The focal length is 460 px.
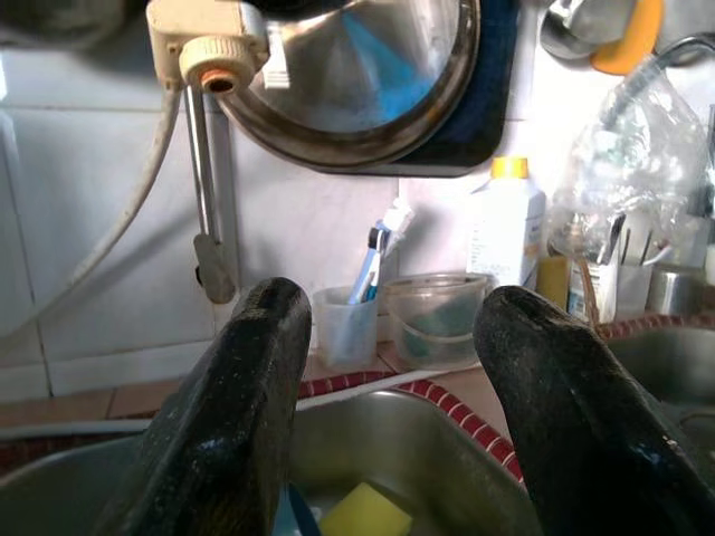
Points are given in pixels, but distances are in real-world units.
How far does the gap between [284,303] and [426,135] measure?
412mm

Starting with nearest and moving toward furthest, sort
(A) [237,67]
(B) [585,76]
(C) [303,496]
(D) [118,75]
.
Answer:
(A) [237,67], (D) [118,75], (C) [303,496], (B) [585,76]

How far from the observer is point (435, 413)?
0.44m

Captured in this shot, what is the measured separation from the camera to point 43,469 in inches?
14.21

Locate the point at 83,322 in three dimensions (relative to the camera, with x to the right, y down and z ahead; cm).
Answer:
(-27.2, 5.6, 43.6)

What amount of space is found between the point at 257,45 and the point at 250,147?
0.691 ft

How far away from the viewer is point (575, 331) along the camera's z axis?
0.08 meters

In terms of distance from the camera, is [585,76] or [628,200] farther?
[585,76]

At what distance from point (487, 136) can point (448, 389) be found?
0.29 meters

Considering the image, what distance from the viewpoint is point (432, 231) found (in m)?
0.57

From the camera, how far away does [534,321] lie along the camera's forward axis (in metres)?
0.08

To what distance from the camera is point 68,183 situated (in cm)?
40.9

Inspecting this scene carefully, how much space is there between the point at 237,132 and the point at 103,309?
221 millimetres

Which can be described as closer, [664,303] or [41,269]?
[41,269]

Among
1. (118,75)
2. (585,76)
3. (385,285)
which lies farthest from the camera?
(585,76)

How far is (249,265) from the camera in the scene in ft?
1.60

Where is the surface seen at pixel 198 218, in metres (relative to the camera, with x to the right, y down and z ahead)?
(-0.165, -0.048, 0.455)

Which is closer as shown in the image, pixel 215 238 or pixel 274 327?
pixel 274 327

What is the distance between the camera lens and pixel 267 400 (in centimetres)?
6.4

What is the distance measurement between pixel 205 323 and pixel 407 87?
1.039 ft

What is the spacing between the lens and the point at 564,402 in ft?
0.23

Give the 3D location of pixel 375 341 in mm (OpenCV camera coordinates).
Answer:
(17, 86, 509)

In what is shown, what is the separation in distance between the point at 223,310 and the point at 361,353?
0.16 metres
